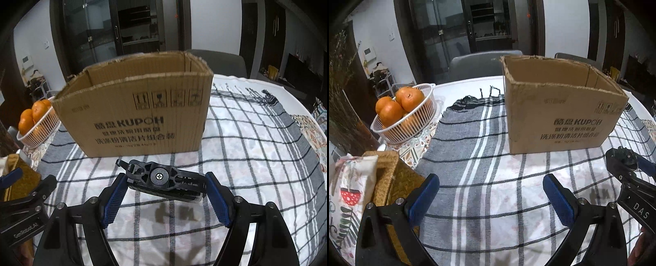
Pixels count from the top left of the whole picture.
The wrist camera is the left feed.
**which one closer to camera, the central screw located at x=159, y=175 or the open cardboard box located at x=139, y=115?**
the central screw

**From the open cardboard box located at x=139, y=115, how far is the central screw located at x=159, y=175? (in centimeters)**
8.9 cm

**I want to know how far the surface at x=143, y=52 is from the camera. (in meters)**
2.493 m

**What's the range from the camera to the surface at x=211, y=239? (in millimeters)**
131 mm

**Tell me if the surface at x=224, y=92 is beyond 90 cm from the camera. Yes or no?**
no

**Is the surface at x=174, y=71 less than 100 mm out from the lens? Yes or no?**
no

